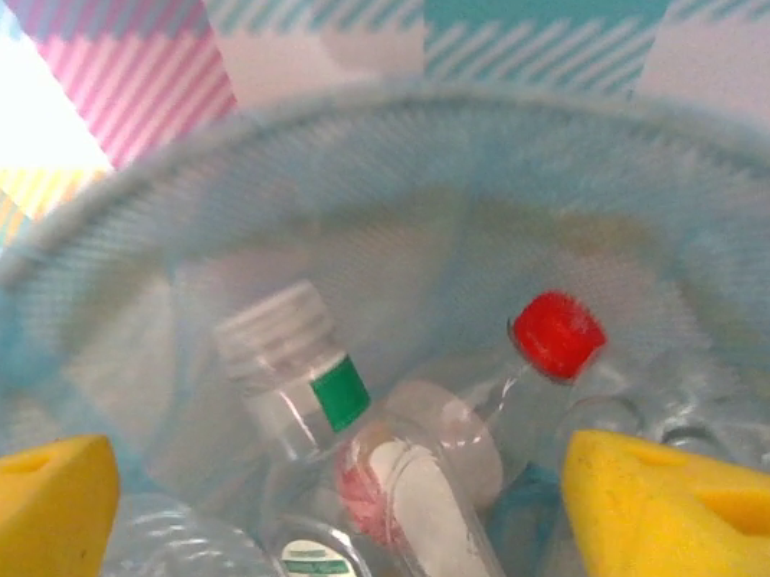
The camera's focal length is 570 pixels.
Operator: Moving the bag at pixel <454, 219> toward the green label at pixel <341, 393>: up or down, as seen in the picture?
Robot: down
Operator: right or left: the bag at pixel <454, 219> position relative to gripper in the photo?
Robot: right
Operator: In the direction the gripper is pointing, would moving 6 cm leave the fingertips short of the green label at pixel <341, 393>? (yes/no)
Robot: yes
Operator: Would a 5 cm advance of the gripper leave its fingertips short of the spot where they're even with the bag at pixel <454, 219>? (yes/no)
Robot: yes
